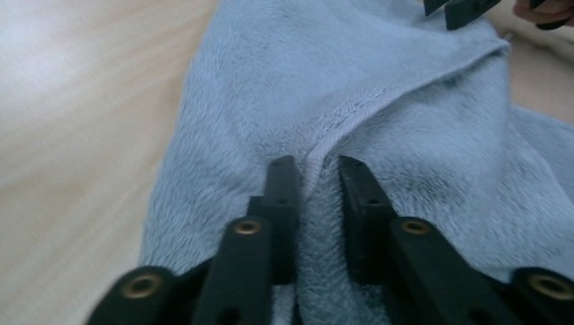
Relative to the spot at (23, 175), the spot at (133, 26) is further back by 0.063 m.
In this image, the depth of the spot at (406, 111) is roughly 0.167 m.
distance from the spot at (198, 31) to the spot at (23, 175) is roughly 0.132 m
In this image, the spot at (141, 136) is behind the spot at (95, 211) by roughly 0.024 m.
